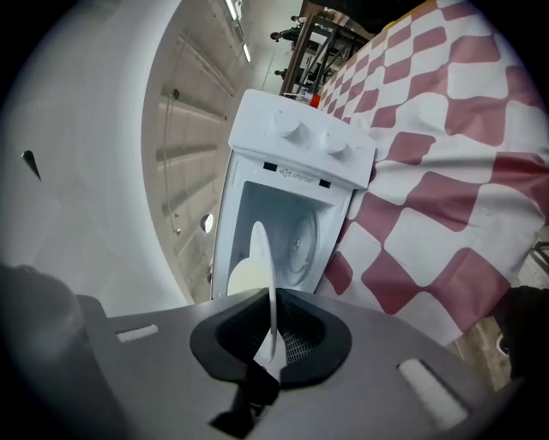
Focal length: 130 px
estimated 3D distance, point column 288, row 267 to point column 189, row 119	160 inches
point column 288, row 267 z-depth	16 inches
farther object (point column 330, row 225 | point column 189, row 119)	Point column 189, row 119
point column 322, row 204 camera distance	11 inches
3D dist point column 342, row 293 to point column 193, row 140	170 inches
